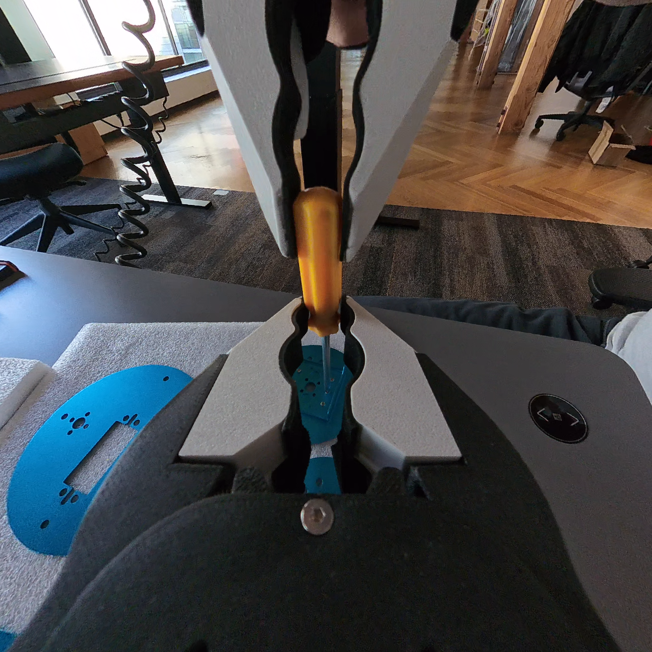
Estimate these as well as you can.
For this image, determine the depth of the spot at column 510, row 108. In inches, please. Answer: 101.3 in
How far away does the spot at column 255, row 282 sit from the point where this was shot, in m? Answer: 1.385 m
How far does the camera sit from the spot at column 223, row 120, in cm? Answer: 344.1 cm
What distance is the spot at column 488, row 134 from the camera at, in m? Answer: 2.743 m
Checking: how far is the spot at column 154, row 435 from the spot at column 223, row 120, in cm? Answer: 444.7 cm
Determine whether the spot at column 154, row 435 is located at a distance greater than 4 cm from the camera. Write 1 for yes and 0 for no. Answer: 1
